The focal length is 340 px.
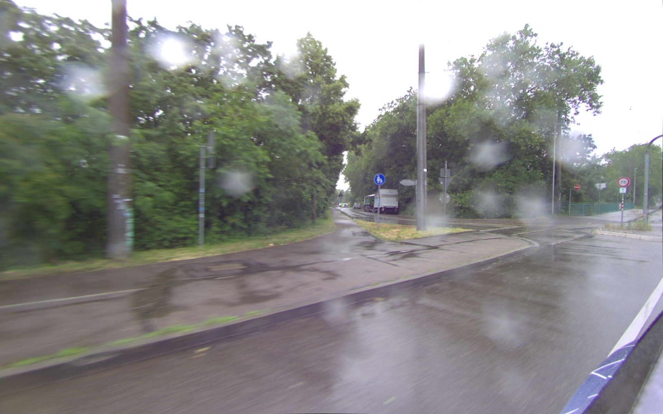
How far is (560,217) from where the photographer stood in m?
31.1

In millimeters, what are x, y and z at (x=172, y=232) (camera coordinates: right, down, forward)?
(-4381, 794, 9726)

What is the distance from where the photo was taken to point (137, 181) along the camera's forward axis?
28.7ft

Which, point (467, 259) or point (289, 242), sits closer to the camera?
point (467, 259)

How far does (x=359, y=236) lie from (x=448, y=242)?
351 cm

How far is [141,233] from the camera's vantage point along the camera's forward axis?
9435mm

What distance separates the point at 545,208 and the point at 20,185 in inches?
1472

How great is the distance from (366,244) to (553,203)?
106 feet

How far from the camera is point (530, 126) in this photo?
2987cm

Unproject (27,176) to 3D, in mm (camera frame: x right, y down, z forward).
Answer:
(-5602, -477, 6410)

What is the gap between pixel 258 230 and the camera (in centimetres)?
1379

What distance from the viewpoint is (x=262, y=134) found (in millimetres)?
12333

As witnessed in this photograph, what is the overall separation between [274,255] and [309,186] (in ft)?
28.5

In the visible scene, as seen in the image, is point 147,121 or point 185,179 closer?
point 185,179

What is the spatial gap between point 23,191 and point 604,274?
37.0ft

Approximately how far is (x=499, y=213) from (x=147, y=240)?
3132 centimetres

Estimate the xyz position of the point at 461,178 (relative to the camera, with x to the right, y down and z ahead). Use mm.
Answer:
(13895, -2472, 35556)

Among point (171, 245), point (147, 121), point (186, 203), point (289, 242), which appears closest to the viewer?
point (171, 245)

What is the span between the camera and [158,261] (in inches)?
304

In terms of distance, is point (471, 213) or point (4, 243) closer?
point (4, 243)

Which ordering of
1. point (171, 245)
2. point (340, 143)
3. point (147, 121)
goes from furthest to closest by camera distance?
point (340, 143), point (147, 121), point (171, 245)

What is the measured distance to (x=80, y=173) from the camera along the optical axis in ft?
27.1

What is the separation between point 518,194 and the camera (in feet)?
104
